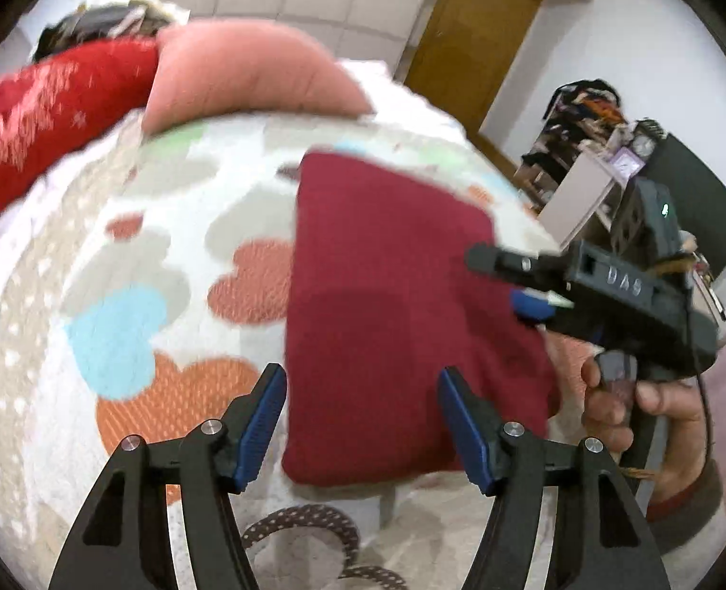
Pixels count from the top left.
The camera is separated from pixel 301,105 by 416 mm.
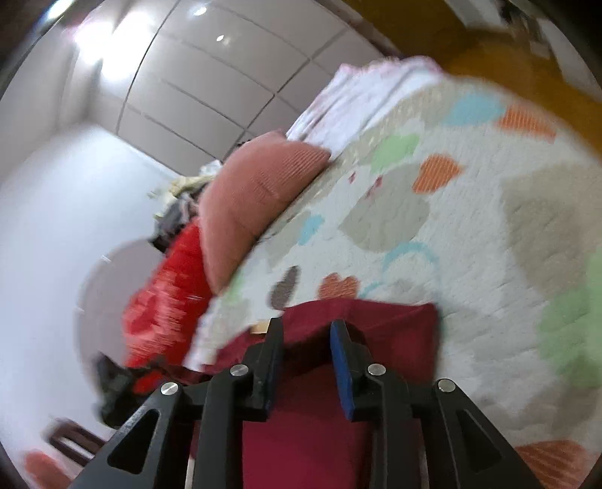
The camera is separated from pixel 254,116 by 1632 mm.
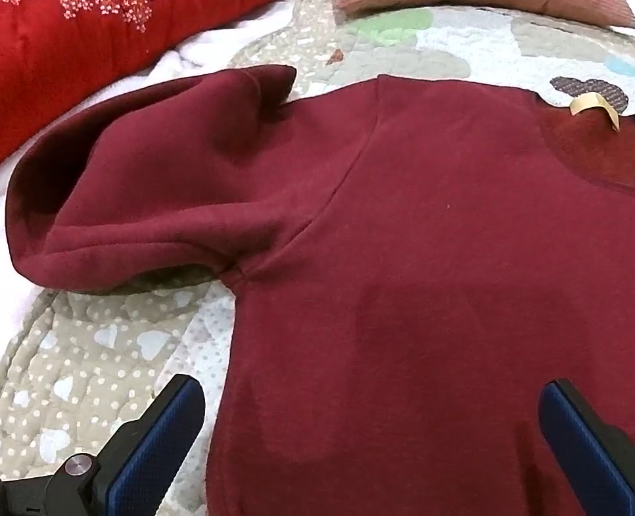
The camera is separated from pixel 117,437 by 80 mm.
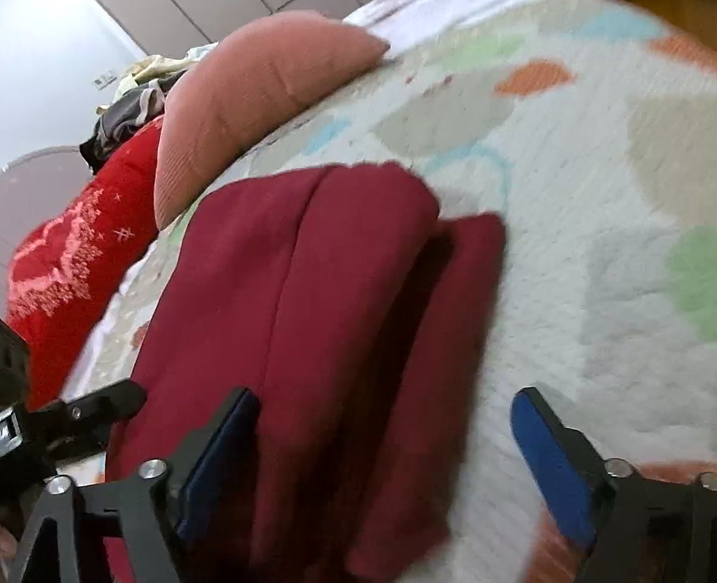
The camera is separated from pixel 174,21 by 1530 mm.
